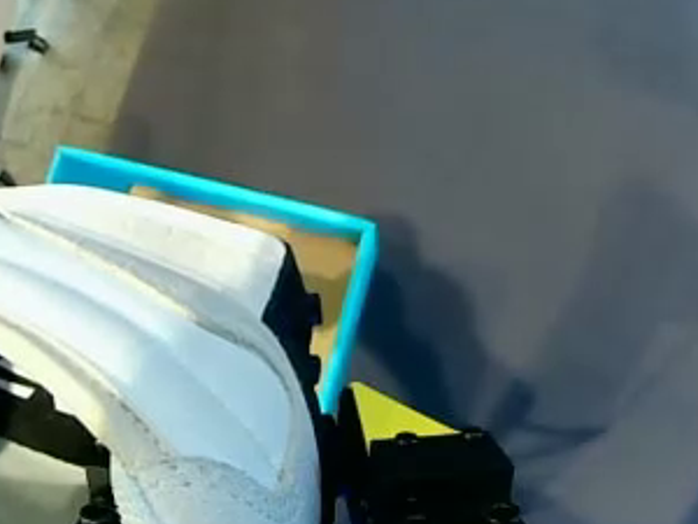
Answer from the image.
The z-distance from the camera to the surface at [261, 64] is 52.6 centimeters.
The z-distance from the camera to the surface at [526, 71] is 50.9 centimeters.
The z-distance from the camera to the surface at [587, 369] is 49.1 centimeters.
